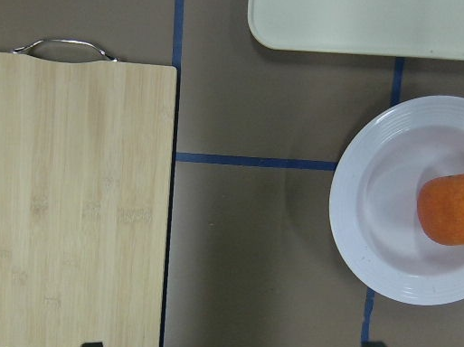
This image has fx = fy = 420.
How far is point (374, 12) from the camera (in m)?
0.443
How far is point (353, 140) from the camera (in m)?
0.429
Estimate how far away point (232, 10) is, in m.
0.445
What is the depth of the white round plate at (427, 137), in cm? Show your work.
Actual size ≈ 21.2 cm
Edge pixels: (406, 102), (406, 302)
Size in the image = 302 - 102 = 200 px
Distance from the camera = focal length * actual size / size in the image = 420 * 21.2 / 200 = 44.5 cm
